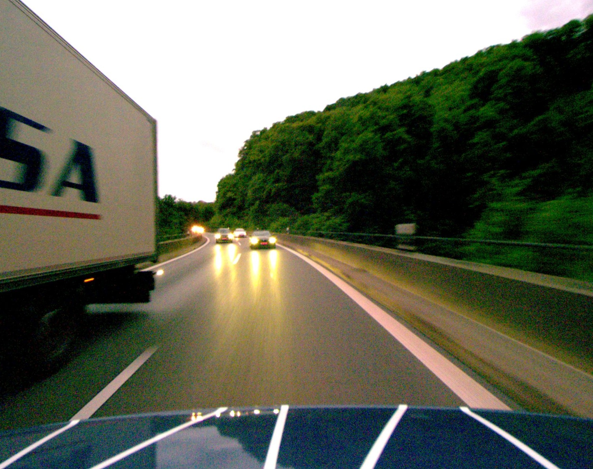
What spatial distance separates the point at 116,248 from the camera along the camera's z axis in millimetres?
5337

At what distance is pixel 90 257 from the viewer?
15.0 ft

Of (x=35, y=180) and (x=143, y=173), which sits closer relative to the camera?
(x=35, y=180)

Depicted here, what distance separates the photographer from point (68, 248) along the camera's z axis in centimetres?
410

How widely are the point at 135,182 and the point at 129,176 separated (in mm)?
239

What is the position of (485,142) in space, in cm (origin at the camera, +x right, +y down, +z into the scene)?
(4023, -1952, 7570)

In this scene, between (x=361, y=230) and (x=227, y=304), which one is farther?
(x=361, y=230)

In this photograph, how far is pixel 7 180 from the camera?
3163 millimetres

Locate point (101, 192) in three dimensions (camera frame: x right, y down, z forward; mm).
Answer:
(-2767, -589, 4870)

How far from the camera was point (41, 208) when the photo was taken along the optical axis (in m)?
3.63

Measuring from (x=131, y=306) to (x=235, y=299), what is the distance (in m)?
2.33

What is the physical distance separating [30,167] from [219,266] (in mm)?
12539

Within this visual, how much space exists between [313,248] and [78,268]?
664 inches

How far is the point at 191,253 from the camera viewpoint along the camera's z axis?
24.6 meters

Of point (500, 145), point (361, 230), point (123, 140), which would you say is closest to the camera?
point (123, 140)

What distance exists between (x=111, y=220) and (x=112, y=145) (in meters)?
1.15

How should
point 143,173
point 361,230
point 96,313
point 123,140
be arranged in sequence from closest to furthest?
point 96,313, point 123,140, point 143,173, point 361,230

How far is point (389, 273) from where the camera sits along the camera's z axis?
27.2 ft

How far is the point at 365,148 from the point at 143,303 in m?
64.3

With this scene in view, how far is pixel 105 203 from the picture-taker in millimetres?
4944

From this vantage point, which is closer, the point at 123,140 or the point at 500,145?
the point at 123,140

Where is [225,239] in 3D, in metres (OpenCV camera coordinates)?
(-7.96, 0.56, 38.52)

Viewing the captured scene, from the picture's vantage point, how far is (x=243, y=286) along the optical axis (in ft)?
33.6
